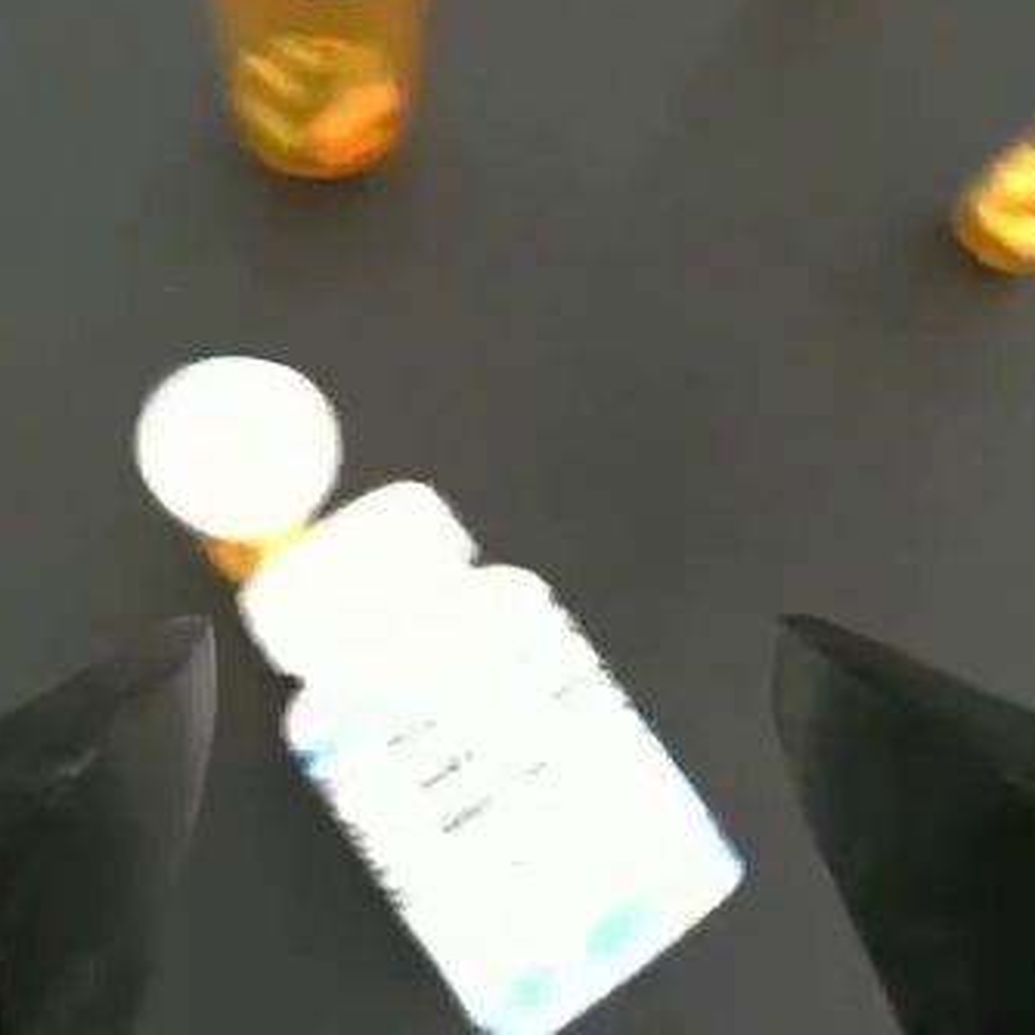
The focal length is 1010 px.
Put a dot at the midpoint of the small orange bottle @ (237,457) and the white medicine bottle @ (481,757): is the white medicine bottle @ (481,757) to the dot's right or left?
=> right
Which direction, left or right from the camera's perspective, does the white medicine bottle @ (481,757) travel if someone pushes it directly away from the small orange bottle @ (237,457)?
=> right
